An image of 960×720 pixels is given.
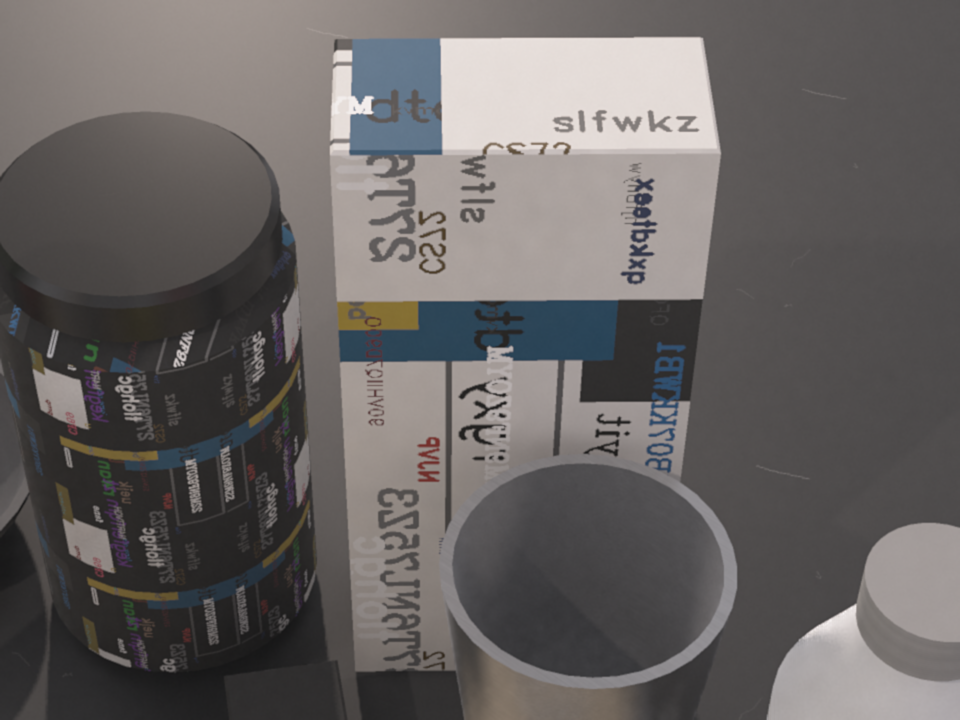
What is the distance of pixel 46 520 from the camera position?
0.556m

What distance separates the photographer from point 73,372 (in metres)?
0.498

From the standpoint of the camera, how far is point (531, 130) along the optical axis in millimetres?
459

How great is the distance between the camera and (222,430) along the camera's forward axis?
0.519 m

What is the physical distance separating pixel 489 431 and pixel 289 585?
0.096 meters

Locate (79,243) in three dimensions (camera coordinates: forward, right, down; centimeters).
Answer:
(49.7, -9.4, -2.7)

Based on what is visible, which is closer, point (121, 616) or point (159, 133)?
point (159, 133)

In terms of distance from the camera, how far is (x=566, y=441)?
0.522 meters

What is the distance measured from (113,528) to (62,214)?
0.085 meters

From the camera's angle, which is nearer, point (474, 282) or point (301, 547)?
point (474, 282)

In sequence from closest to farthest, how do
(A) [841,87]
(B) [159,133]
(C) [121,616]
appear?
(B) [159,133], (C) [121,616], (A) [841,87]

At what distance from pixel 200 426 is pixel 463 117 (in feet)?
0.354

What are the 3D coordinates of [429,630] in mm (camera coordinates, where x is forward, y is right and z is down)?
(576, -14, 73)

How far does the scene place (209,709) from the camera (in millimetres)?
580

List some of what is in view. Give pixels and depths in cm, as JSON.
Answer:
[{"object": "box", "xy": [506, 284], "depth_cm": 48.3}]

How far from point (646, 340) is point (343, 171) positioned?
87 millimetres

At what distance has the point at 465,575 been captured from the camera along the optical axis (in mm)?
508

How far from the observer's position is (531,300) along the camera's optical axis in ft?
1.596
